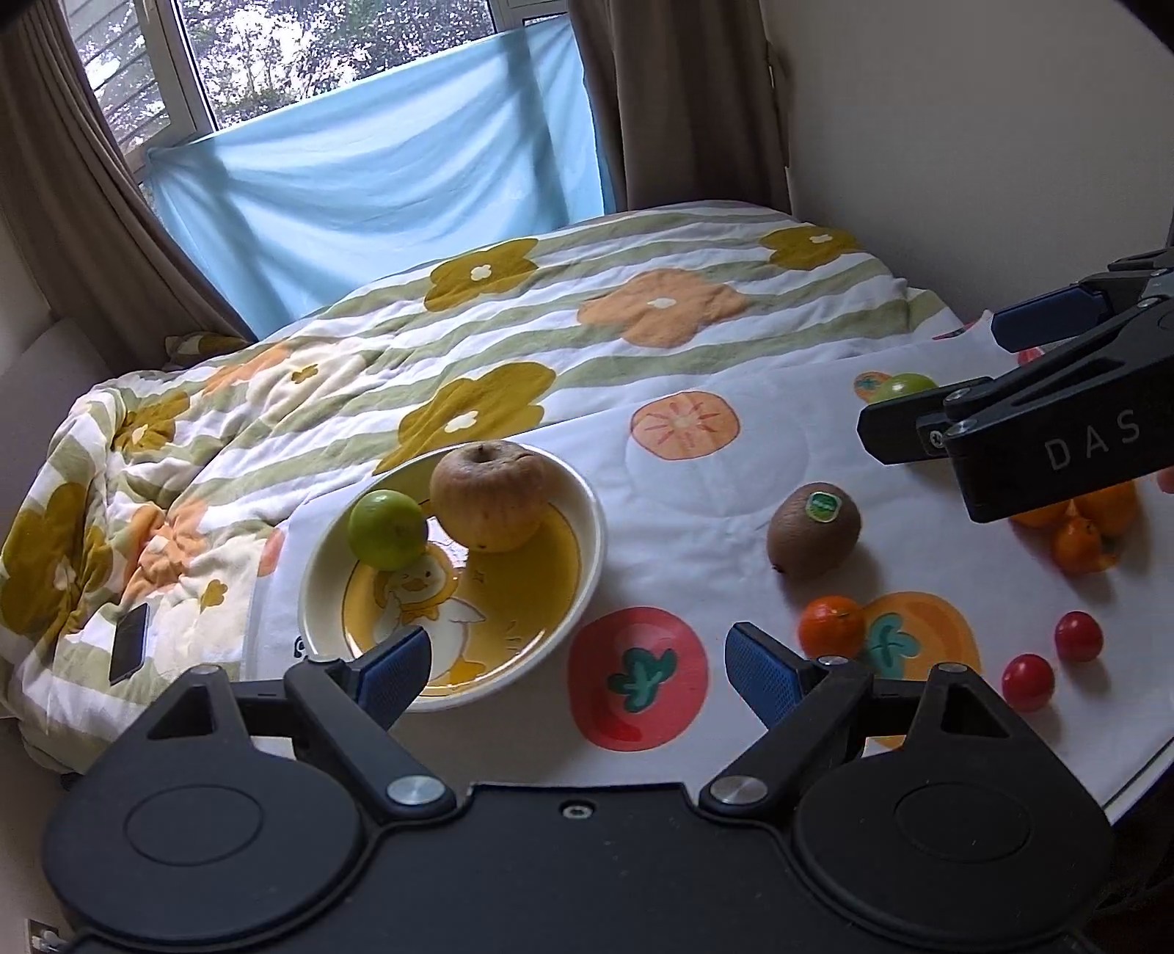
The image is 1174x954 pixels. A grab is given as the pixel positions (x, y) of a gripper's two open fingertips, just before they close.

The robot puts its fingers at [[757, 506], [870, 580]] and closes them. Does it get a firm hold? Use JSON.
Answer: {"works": true}

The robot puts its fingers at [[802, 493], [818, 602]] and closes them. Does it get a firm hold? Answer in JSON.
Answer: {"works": true}

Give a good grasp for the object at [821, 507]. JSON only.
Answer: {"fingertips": [[768, 515], [853, 578]]}

